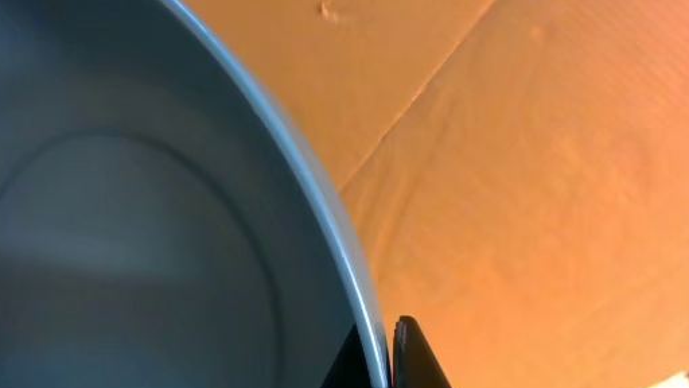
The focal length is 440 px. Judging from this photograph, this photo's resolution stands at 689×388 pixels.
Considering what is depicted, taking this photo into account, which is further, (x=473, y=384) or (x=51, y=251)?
(x=473, y=384)

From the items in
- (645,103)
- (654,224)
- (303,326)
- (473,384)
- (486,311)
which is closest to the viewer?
(303,326)

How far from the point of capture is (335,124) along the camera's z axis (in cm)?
44.5

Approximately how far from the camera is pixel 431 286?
49.8 cm

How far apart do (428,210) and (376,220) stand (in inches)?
2.41

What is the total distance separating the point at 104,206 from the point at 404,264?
0.389 metres

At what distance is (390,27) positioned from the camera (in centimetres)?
38.1

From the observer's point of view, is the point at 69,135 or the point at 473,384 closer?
the point at 69,135

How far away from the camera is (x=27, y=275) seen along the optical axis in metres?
0.158

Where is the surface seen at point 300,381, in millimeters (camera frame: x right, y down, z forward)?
(-12, 54, 127)

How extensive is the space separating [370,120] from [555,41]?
177 millimetres

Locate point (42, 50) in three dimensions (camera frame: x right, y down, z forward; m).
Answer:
(-0.088, -0.042, 0.133)

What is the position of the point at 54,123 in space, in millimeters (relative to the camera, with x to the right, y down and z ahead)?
(-90, -22, 142)

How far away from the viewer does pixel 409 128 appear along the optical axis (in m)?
0.419

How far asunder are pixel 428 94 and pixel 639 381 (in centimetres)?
39.8

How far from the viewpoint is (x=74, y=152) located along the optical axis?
143mm

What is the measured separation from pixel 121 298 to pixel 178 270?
0.026 metres

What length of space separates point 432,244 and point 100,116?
0.384 meters

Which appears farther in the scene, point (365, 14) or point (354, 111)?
point (354, 111)

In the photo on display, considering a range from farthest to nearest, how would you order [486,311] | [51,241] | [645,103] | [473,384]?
[473,384] > [486,311] > [645,103] > [51,241]

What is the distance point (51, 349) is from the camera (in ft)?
0.524

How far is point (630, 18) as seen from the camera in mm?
317

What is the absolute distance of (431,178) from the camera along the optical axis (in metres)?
0.435
